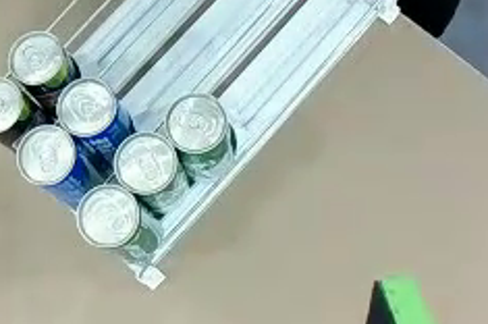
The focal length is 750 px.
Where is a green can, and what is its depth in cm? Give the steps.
Location: (200, 127)
Edge pixels: (176, 148), (228, 122)
Size in pixels = √((228 - 176)² + (148 - 122)²) = 58 px
Real size ≈ 4.7 cm
Depth = focal length · real size / size in pixels = 750 · 4.7 / 58 = 60.8 cm
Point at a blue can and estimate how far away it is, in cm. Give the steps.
Location: (94, 115)
Edge pixels: (78, 139), (117, 100)
Size in pixels = √((117 - 78)² + (139 - 100)²) = 55 px
Real size ≈ 4.7 cm
Depth = focal length · real size / size in pixels = 750 · 4.7 / 55 = 64.1 cm
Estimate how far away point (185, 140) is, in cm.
60.5
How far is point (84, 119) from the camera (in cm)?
62.1
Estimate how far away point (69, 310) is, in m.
0.71
